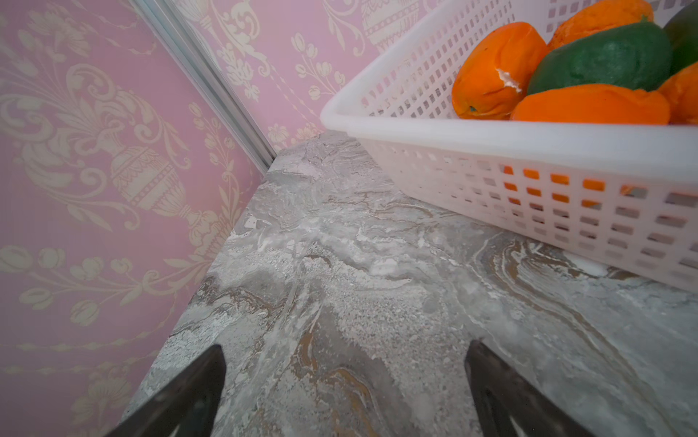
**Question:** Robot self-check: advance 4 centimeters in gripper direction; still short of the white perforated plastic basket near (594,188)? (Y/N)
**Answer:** N

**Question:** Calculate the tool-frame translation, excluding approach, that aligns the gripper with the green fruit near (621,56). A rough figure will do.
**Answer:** Move the gripper 7 inches to the right and 4 inches up.

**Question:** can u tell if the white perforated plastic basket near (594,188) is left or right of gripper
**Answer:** My answer: right.

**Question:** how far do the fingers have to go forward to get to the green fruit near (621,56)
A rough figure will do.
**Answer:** Looks like 4 inches.

